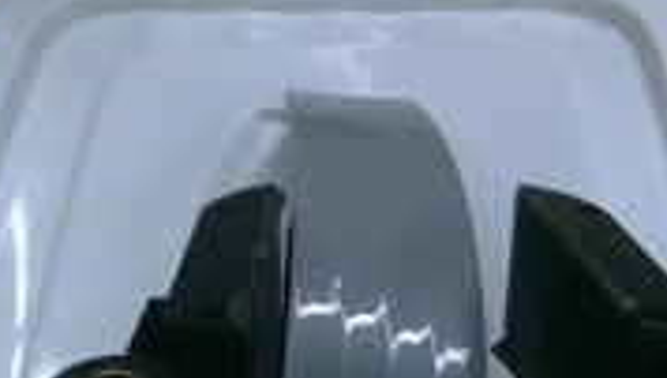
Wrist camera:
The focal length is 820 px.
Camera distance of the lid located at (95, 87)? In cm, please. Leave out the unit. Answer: 18.6
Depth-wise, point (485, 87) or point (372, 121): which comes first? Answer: point (372, 121)
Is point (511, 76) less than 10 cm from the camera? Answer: no
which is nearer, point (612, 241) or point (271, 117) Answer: point (612, 241)
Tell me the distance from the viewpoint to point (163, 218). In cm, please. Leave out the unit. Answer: 16.7
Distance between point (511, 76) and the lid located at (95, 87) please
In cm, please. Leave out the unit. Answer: 9.3
